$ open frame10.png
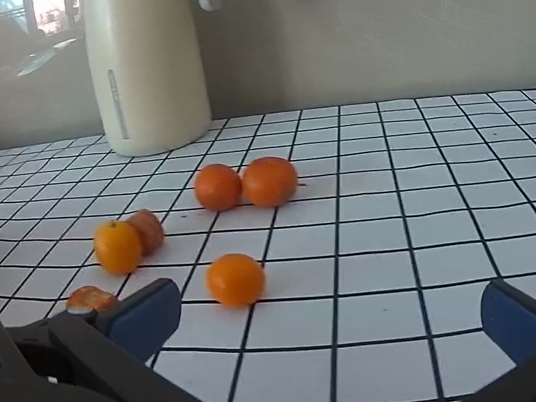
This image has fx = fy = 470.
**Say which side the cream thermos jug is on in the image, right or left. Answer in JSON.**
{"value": "left"}

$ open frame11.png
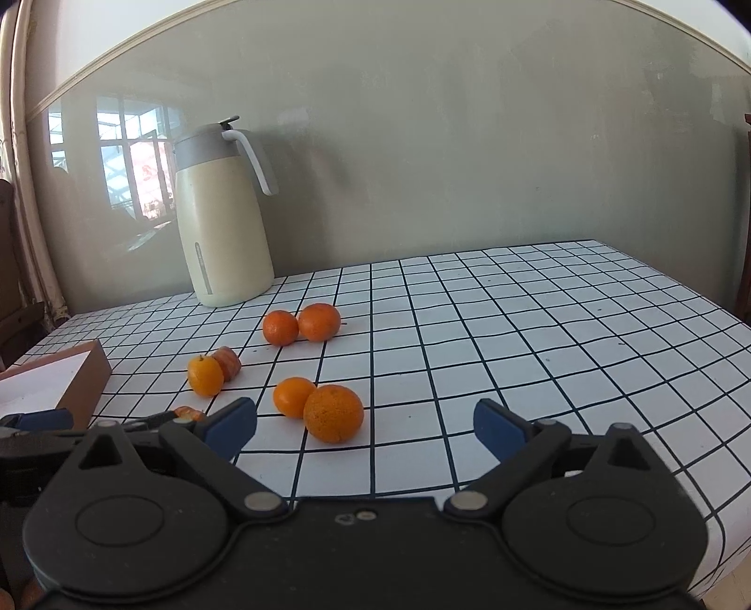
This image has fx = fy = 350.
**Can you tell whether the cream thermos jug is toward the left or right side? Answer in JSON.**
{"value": "left"}

